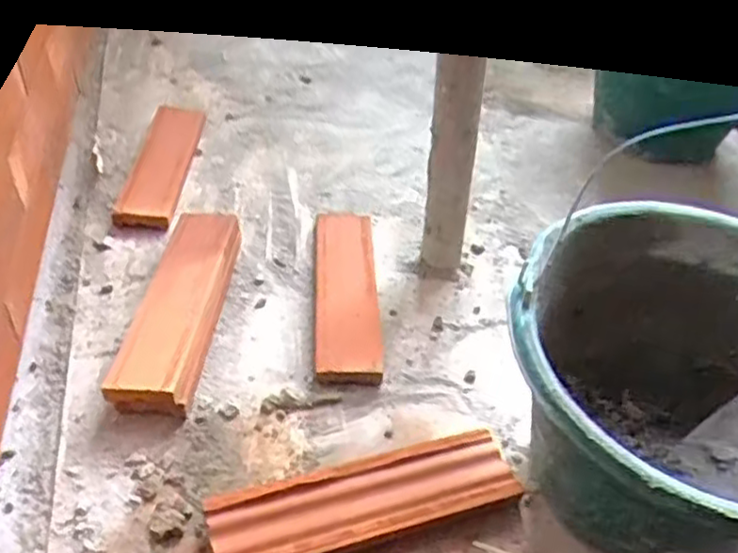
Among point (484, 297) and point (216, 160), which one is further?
point (216, 160)

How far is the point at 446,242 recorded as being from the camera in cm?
69.3

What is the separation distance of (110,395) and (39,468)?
0.247 ft

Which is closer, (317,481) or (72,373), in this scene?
(317,481)

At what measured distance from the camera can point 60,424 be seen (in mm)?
581

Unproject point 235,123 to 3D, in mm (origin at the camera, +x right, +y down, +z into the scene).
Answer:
(-167, -192, 897)

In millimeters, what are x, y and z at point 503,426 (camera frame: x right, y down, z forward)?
(111, 124, 592)

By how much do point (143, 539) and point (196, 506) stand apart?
0.042 meters

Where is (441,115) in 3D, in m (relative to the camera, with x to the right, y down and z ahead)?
(0.060, -0.133, 0.589)

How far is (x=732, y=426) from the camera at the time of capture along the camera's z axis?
1.700ft

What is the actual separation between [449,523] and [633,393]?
0.199 meters

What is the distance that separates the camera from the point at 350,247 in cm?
71.5

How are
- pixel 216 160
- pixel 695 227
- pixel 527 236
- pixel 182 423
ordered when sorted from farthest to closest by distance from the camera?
pixel 216 160 → pixel 527 236 → pixel 182 423 → pixel 695 227

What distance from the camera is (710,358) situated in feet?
1.866

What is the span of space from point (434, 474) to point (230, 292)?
0.276 m

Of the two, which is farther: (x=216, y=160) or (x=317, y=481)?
(x=216, y=160)

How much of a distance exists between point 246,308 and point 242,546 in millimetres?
250

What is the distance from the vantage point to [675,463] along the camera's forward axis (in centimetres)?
53.0

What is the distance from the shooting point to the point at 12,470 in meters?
0.554

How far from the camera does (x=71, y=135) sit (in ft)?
2.839

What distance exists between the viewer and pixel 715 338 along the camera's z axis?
1.822 feet

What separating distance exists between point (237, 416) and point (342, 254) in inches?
7.82

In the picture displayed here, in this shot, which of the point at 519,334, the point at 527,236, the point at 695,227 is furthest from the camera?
the point at 527,236
